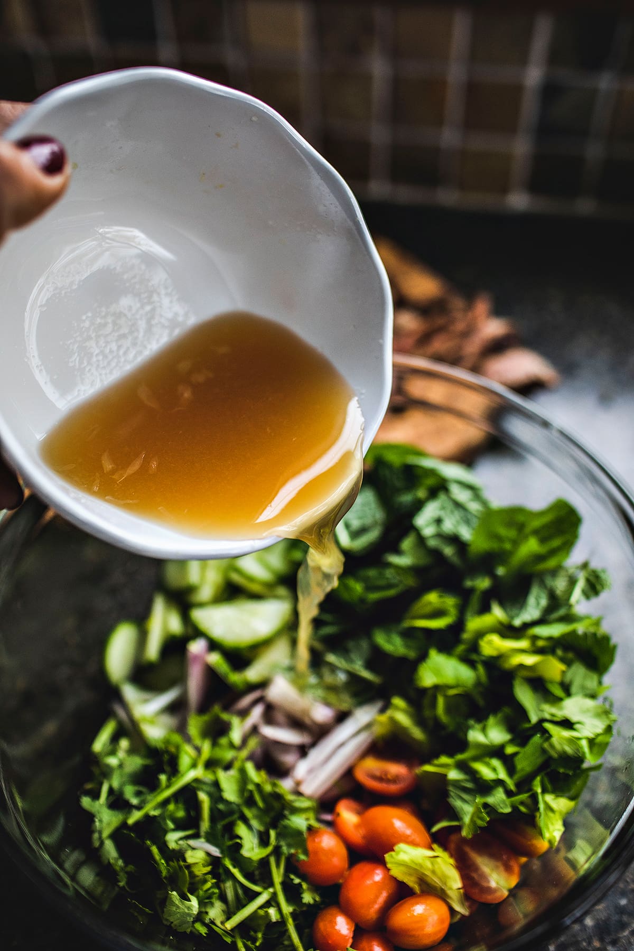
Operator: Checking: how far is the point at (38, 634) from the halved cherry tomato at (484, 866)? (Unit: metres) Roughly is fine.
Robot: 0.21 m
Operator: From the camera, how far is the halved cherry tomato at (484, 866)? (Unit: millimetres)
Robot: 460 mm
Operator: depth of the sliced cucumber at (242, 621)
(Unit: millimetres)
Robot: 542 mm
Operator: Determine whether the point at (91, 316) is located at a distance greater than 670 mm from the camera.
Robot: no
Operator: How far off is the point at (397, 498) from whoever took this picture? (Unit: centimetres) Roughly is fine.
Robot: 54 cm
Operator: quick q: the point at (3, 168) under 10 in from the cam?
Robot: no
